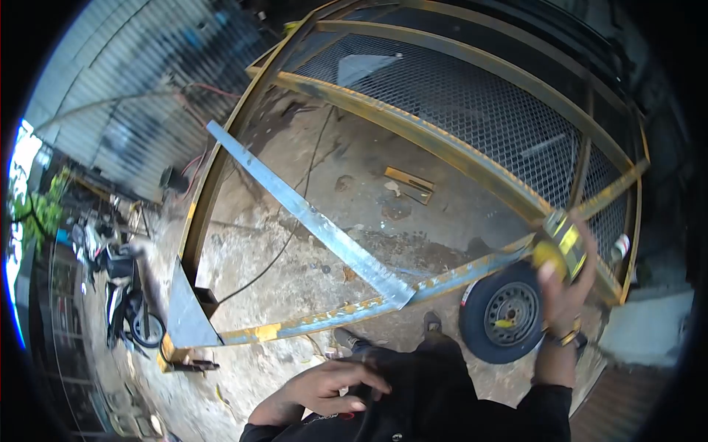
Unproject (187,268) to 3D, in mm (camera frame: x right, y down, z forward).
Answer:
(-521, 120, 561)

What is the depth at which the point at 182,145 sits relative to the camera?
1.732m

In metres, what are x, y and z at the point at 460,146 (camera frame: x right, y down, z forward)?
(0.279, -0.219, 0.518)

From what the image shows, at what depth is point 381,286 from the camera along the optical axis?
325mm

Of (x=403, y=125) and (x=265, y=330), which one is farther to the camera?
(x=403, y=125)

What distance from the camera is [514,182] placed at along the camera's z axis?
0.455m

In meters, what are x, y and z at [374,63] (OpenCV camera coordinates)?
(0.089, -0.733, 0.802)

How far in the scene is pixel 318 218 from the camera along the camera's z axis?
0.379 meters

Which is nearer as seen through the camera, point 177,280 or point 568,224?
point 568,224

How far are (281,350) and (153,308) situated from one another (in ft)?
5.417

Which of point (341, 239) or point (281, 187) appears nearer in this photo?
point (341, 239)

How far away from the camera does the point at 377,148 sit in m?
1.513

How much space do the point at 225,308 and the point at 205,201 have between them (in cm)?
124.6

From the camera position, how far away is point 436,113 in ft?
2.151

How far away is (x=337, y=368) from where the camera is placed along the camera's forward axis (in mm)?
226

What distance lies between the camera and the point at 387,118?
620mm

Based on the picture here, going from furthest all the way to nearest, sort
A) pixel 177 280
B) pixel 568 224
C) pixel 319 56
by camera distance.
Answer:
pixel 319 56
pixel 177 280
pixel 568 224

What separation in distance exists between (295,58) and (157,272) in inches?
101.09

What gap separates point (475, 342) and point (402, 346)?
0.437 m

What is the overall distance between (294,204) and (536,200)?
56.1 cm

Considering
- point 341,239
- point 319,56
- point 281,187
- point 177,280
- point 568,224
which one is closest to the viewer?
point 568,224

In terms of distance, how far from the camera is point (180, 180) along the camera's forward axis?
1820 mm

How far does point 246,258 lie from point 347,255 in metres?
1.505
